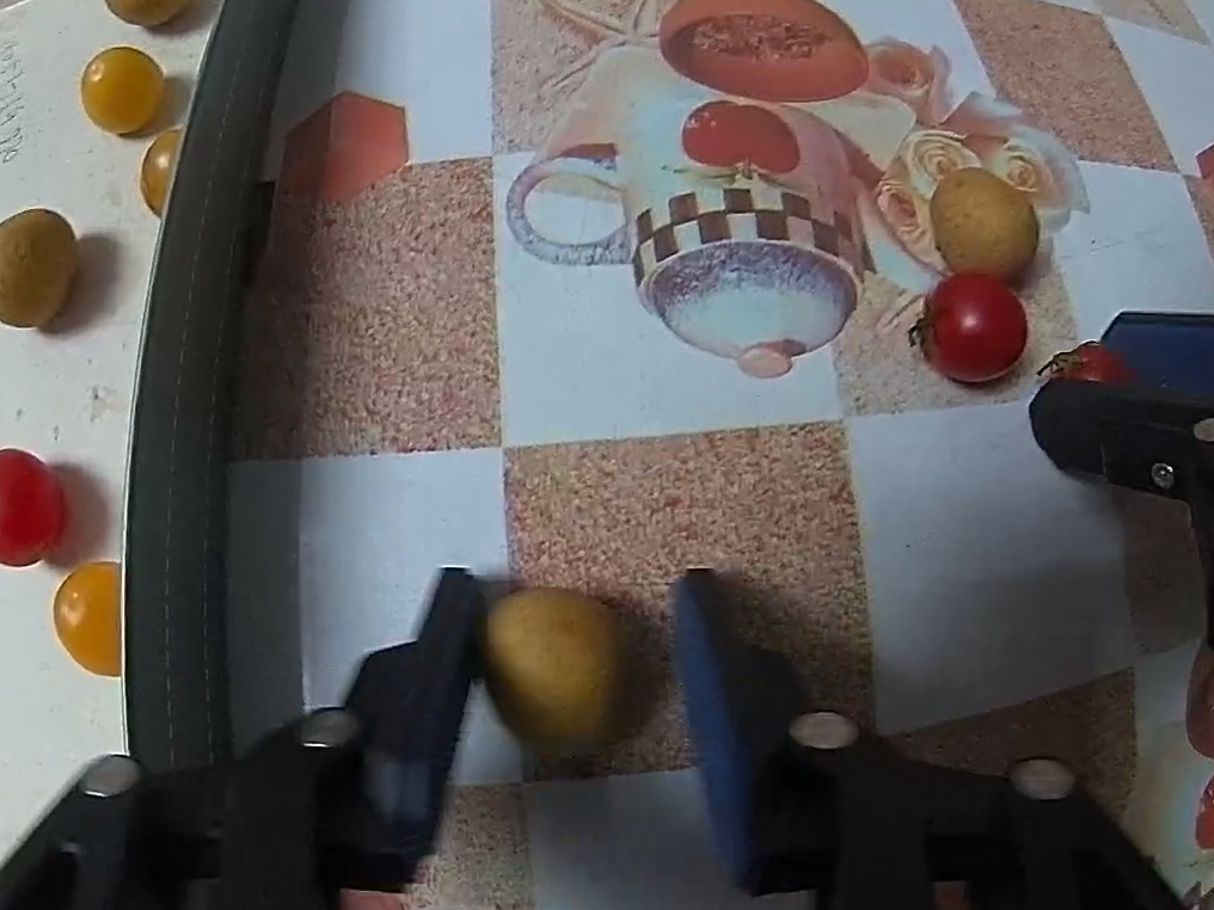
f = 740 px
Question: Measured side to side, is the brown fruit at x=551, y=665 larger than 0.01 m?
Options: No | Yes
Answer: Yes

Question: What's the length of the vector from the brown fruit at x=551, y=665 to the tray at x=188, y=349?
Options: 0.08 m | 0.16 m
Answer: 0.08 m

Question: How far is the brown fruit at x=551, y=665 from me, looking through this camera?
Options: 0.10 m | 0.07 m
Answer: 0.10 m

